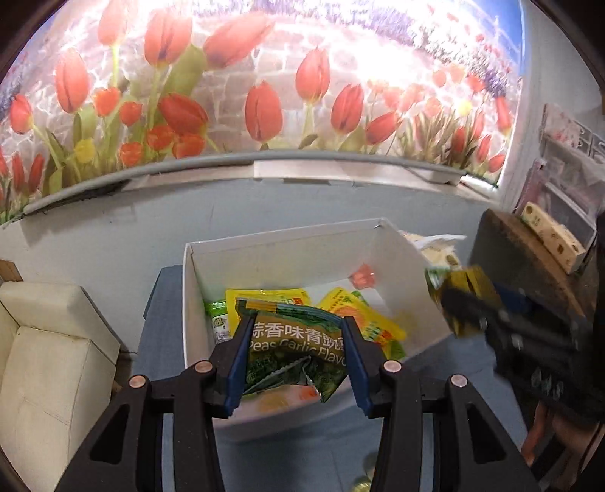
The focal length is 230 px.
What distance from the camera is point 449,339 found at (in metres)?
0.31

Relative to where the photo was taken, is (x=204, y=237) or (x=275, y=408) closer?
(x=275, y=408)

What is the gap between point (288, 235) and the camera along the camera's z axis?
11.72 inches

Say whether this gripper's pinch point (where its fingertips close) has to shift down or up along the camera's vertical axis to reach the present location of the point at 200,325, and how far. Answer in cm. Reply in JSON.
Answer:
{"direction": "down", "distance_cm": 3.7}

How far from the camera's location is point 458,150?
43.6 centimetres

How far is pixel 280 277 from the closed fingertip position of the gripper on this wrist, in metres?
0.21

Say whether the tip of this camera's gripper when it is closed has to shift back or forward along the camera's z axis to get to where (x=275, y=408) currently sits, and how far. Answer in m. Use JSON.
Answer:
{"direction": "forward", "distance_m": 0.096}

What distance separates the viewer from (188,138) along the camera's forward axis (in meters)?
0.30

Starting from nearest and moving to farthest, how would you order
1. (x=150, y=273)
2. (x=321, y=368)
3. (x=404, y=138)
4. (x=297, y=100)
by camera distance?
(x=321, y=368)
(x=297, y=100)
(x=404, y=138)
(x=150, y=273)

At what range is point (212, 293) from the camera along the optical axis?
0.32 m

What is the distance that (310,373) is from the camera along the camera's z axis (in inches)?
4.65

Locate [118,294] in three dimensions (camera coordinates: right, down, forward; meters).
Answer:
(-0.511, 0.093, 0.511)

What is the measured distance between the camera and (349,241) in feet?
1.12

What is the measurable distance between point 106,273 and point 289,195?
0.51m

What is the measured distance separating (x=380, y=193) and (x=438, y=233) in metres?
0.24

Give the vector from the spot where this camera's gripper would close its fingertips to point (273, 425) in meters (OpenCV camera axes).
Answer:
(-0.028, 0.148, 0.083)

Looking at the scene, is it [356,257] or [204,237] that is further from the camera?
[204,237]

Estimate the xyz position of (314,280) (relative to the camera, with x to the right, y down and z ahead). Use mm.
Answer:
(26, 29, 369)

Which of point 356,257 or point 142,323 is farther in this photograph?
point 142,323

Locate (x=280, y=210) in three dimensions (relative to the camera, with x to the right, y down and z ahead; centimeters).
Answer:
(-3.4, -10.1, 44.7)

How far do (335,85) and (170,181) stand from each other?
13.59 inches

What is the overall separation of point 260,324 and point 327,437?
0.20m

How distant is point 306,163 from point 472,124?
1.490ft

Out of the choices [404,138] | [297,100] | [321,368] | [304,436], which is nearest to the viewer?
[321,368]

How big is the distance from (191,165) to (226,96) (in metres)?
0.13

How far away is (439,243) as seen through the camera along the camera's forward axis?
33.5 centimetres

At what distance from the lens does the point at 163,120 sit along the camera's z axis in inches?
10.67
